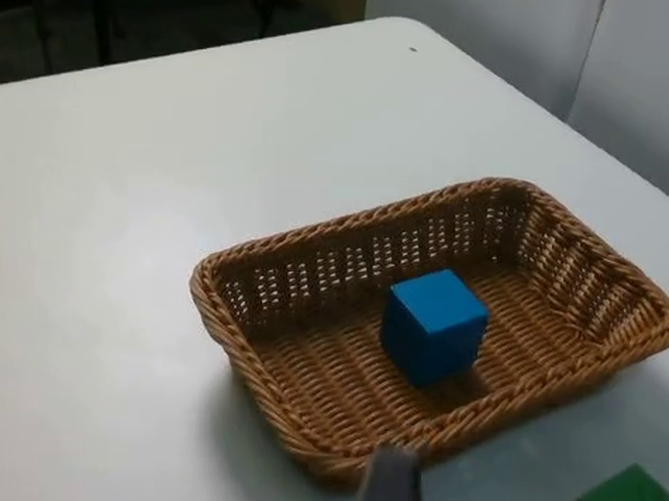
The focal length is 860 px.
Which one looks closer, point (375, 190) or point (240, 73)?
point (375, 190)

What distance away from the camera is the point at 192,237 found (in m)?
0.688

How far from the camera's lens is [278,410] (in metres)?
0.470

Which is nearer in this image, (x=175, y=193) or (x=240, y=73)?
(x=175, y=193)

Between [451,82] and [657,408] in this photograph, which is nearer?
[657,408]

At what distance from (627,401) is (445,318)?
15.6 centimetres

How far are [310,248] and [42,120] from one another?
0.335m

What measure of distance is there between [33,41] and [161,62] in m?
1.767

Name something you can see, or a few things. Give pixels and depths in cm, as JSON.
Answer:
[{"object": "blue cube", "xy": [434, 325], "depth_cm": 54.3}, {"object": "basket", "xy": [226, 325], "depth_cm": 52.0}]

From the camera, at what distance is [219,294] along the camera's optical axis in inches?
22.27

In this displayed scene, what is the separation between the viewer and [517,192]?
675mm

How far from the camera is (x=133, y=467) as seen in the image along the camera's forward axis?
1.689 ft

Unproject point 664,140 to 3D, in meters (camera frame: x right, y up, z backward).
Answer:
(0.328, 0.110, -0.858)

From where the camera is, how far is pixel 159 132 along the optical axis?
2.620 feet

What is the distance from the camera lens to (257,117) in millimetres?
838

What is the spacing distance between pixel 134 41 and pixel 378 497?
2.580 m

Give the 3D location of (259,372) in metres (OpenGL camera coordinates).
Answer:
(-0.043, -0.070, -0.494)

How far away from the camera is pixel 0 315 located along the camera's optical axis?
60.0 centimetres
